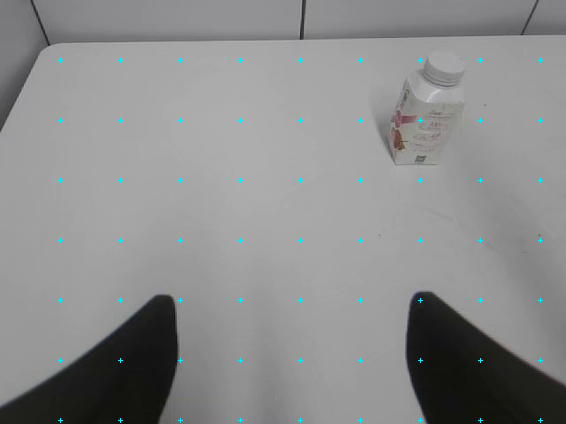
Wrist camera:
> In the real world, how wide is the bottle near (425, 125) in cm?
6.6 cm
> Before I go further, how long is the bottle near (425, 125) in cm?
12.6 cm
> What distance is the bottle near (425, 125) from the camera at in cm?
46.4 cm
